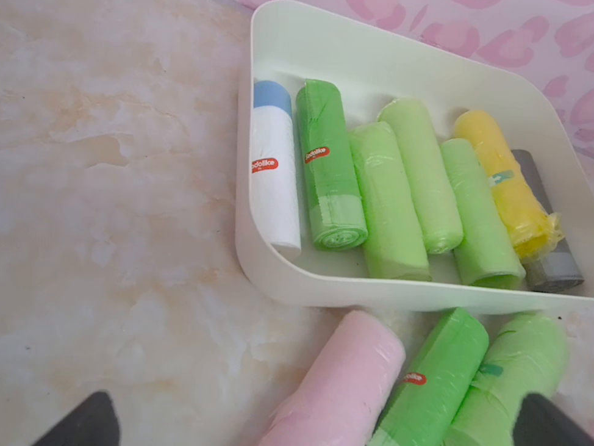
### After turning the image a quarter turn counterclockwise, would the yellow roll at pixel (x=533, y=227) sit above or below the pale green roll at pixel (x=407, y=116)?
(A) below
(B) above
B

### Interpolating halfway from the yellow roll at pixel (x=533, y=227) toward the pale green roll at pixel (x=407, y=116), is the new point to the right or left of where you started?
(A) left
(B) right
A

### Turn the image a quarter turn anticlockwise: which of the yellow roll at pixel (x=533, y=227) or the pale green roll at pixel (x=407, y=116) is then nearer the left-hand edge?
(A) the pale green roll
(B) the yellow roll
A

